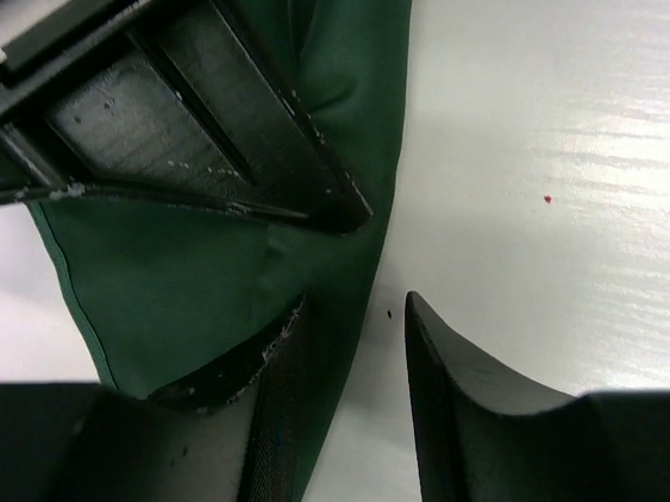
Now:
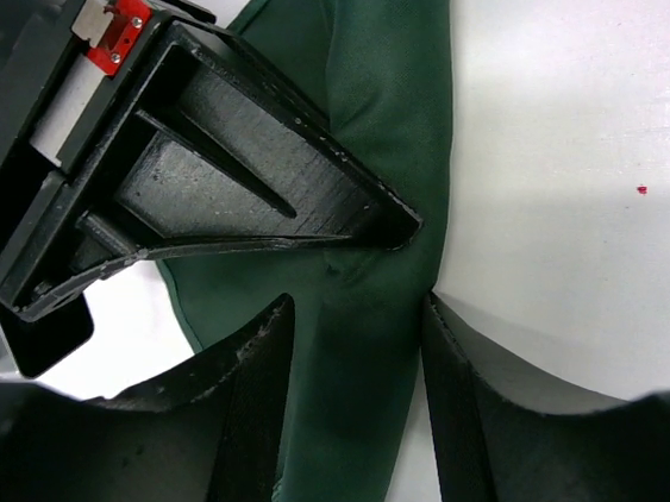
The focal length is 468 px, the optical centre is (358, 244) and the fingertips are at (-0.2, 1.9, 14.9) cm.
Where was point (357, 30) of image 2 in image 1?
[343, 23]
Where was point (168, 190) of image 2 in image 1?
[118, 125]
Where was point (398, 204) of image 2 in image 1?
[358, 194]
